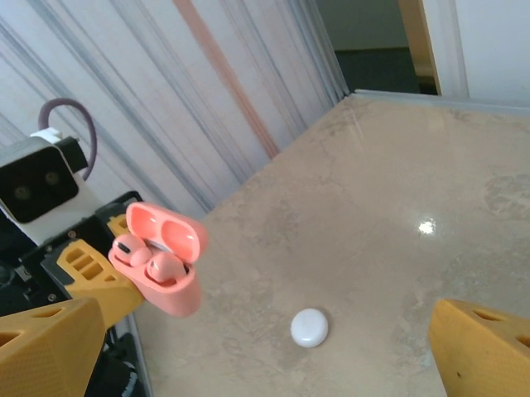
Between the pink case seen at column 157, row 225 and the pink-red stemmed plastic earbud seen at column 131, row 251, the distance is 0.8in.
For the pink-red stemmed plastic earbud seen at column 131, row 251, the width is 0.8in.
